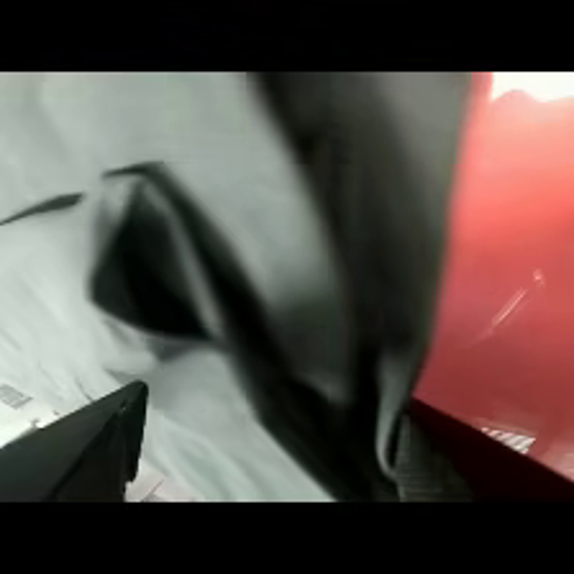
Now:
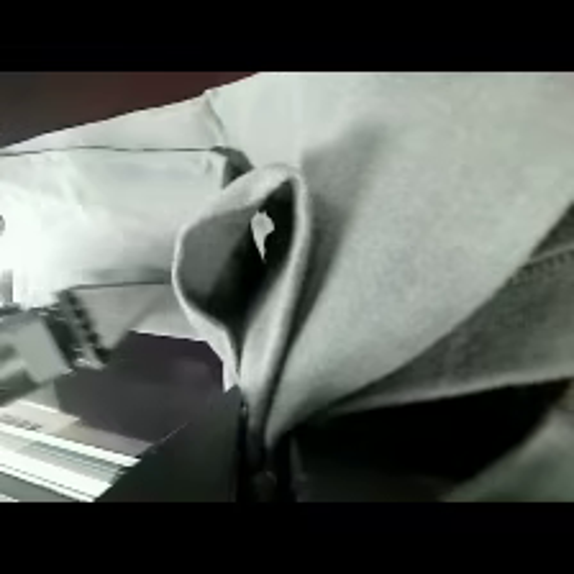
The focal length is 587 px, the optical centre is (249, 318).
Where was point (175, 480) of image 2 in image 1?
on the gripper
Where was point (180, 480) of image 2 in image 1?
on the gripper
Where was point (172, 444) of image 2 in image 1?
on the gripper
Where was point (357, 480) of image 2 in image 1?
on the gripper
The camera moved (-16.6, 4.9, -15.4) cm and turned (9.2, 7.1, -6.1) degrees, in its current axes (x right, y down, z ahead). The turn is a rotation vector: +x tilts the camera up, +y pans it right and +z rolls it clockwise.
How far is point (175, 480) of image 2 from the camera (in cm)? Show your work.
Same point in image 1: it moves with the camera, so can't triangulate
Depth ≈ 10.5 cm
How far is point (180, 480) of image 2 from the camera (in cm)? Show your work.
Same point in image 1: it moves with the camera, so can't triangulate
Depth ≈ 10.5 cm
